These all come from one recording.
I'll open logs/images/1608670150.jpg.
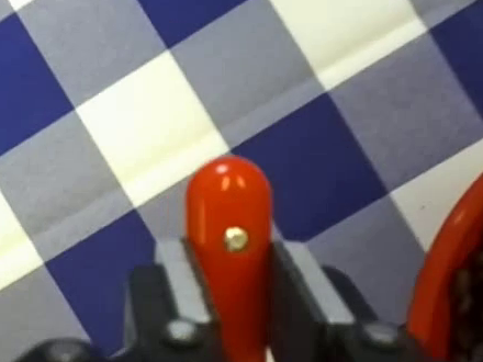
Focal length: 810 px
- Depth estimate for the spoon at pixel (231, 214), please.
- 6.6 inches
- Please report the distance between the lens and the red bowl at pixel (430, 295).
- 9.8 inches
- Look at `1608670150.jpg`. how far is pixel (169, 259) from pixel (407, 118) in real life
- 6.7 inches
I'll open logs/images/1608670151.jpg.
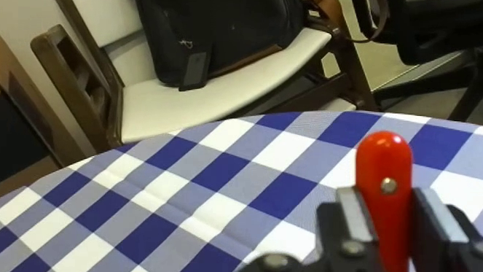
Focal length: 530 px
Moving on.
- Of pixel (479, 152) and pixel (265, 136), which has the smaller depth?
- pixel (479, 152)
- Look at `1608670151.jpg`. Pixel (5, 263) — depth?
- 19.3 inches
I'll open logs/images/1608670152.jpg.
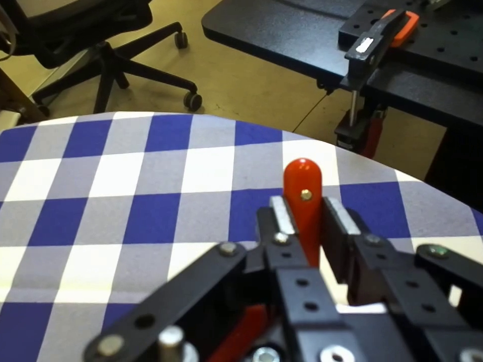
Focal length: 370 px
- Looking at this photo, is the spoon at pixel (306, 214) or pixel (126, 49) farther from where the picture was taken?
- pixel (126, 49)
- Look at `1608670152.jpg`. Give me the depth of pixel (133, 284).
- 10.1 inches
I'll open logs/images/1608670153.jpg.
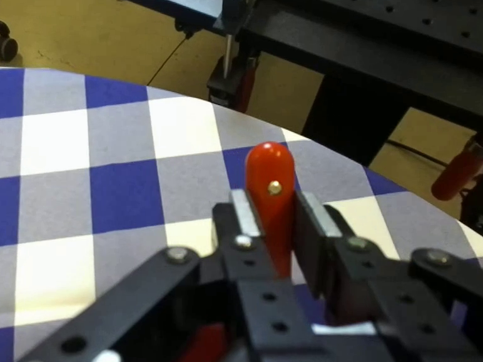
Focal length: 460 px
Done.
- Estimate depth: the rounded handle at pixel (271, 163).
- 6.6 inches
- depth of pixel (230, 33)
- 11.7 inches
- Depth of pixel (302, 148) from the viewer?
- 11.4 inches
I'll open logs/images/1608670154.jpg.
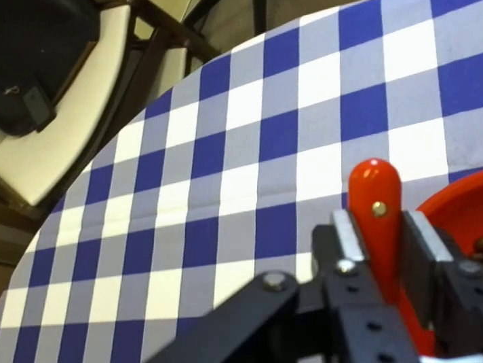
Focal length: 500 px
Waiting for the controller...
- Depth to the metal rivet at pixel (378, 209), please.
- 6.3 inches
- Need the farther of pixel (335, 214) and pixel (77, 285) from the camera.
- pixel (77, 285)
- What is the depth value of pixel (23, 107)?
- 42.9 inches
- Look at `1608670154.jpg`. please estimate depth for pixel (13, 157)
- 44.0 inches
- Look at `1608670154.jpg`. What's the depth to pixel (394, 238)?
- 6.4 inches
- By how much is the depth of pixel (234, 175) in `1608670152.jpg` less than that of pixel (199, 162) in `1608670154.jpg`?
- 7.8 inches
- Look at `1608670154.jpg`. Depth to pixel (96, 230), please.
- 22.0 inches
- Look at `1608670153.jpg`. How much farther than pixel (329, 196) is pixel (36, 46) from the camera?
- 38.9 inches
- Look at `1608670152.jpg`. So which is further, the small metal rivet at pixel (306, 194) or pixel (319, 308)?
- the small metal rivet at pixel (306, 194)
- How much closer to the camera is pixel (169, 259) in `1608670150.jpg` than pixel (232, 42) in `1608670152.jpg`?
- 9.6 inches
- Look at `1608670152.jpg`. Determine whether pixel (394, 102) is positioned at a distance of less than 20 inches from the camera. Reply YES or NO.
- YES
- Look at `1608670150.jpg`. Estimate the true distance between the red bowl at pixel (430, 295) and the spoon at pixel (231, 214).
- 4.1 inches
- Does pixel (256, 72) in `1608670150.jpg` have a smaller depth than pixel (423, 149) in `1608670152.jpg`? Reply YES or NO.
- YES
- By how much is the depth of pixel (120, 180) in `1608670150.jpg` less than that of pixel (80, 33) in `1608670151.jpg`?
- 36.8 inches
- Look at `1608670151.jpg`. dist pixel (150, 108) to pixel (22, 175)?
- 10.6 inches
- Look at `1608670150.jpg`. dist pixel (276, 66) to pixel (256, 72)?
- 0.3 inches
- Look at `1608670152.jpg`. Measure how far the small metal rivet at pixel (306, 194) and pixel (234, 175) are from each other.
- 5.3 inches
